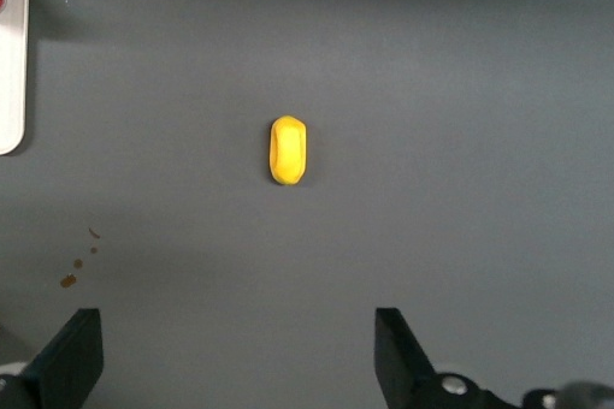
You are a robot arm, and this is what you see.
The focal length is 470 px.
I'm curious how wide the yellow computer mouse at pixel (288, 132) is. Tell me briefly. It measures about 41 millimeters.
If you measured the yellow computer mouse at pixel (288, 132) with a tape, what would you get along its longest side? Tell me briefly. Maybe 82 millimeters.
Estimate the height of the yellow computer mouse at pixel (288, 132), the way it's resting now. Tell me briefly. It's 47 millimeters tall.
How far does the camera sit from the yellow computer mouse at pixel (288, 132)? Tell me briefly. It's about 538 millimeters away.
